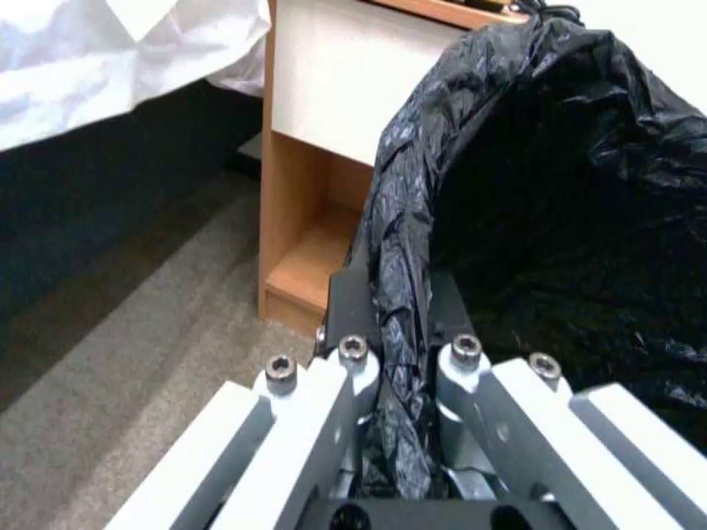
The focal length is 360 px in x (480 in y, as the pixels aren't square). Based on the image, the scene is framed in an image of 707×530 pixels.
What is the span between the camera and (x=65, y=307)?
23.29 inches

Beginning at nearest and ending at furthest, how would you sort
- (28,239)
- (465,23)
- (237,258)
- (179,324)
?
(28,239)
(465,23)
(179,324)
(237,258)

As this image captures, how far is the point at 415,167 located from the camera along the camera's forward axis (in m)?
0.122

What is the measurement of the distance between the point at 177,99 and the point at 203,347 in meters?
0.296

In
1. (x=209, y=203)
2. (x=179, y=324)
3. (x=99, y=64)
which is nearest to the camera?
(x=99, y=64)

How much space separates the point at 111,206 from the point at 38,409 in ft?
0.843

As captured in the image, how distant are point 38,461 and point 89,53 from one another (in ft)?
1.289

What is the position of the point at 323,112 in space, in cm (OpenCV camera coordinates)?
(-3.9, -14.8, 46.5)

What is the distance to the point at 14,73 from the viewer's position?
227 mm

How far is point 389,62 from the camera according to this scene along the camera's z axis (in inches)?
16.42

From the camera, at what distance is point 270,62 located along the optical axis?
0.463 metres

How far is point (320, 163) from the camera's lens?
0.745 m

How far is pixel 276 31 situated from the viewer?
443 mm

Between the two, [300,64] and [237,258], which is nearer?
[300,64]

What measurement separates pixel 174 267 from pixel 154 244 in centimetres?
8.1

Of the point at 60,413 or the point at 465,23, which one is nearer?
the point at 465,23

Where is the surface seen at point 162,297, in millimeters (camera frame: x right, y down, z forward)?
(-349, 46, 646)

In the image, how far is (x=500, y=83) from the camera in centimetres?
14.2

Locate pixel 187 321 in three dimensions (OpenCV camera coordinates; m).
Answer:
(-0.290, 0.075, 0.619)

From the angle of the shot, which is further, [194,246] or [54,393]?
[194,246]

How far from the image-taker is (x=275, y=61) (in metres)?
0.460

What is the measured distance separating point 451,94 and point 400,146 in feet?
0.090

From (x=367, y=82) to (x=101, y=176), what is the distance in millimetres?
305
